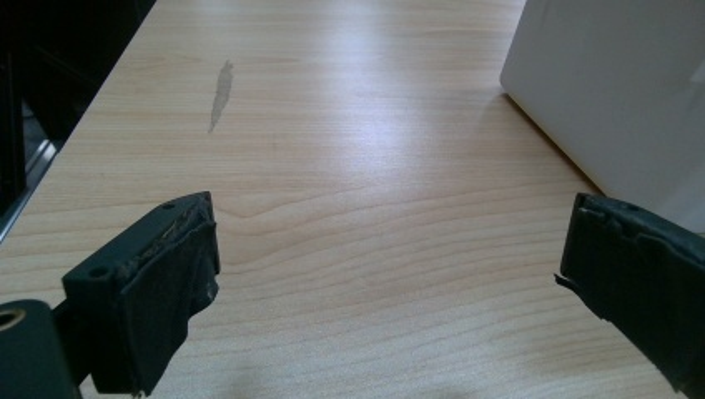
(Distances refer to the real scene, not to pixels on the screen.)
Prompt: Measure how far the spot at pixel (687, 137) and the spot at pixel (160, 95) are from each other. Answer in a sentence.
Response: I get 27.3 centimetres.

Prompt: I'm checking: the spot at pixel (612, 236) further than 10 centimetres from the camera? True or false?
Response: False.

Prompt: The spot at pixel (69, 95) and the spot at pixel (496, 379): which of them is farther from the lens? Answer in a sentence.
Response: The spot at pixel (69, 95) sits farther back.

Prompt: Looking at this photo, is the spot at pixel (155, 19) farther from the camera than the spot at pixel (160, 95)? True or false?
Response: True.

